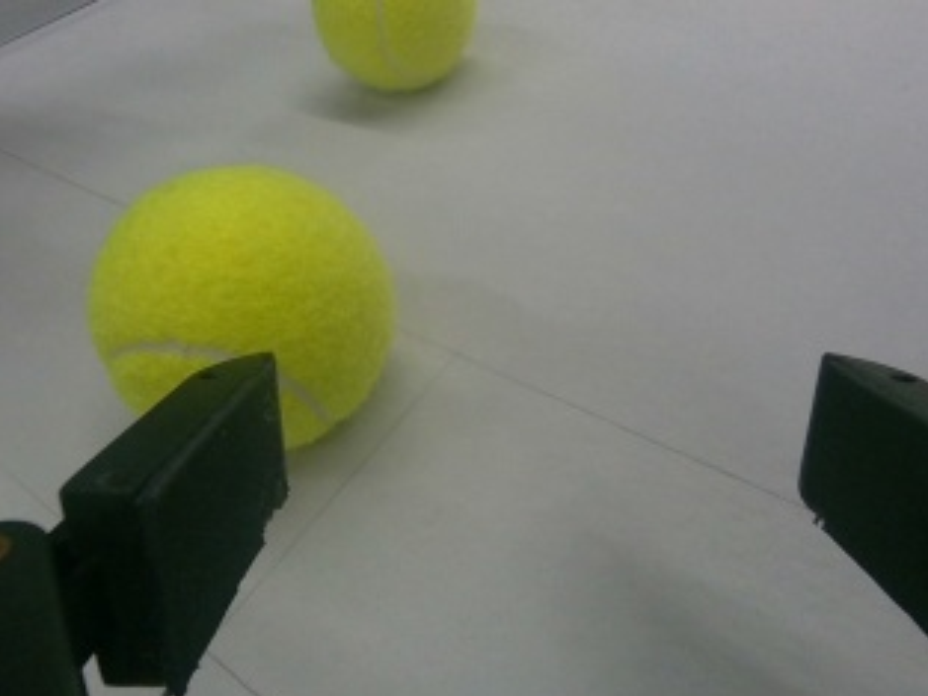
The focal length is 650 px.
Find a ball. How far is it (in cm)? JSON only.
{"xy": [244, 303], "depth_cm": 12.4}
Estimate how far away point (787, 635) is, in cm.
12.3
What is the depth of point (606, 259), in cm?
19.8
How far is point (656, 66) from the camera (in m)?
0.271
